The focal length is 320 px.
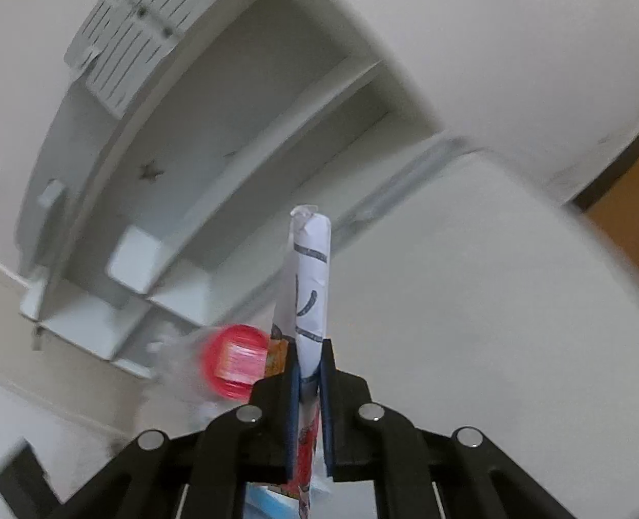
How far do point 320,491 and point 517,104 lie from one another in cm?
76.9

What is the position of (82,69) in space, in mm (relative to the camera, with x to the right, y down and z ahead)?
(-349, -292, 300)

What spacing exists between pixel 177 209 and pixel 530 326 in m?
0.56

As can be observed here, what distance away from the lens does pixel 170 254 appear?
0.45 metres

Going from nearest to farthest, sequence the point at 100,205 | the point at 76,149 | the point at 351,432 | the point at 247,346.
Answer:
the point at 351,432 < the point at 247,346 < the point at 76,149 < the point at 100,205

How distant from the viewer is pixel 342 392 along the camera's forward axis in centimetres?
8.8

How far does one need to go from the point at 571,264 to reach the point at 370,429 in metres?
0.21

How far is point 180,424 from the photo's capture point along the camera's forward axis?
0.41 m

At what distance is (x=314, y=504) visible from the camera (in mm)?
210

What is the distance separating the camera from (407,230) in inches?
12.63

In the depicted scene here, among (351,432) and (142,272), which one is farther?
(142,272)

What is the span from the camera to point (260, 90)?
43.4 cm

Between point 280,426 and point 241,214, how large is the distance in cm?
52.4

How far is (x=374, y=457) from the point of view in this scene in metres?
0.06

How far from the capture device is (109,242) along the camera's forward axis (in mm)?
540

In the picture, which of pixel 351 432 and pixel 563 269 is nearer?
pixel 351 432

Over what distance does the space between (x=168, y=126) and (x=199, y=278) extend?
0.30 m

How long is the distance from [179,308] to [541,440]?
53.7cm

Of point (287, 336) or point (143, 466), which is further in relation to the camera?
point (287, 336)

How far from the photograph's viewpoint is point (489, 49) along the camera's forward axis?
45.2cm

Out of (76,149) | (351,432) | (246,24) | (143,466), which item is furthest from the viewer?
(76,149)

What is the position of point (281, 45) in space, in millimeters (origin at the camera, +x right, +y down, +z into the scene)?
(-55, -325, 392)

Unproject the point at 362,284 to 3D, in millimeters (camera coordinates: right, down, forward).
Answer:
(45, 26, 324)
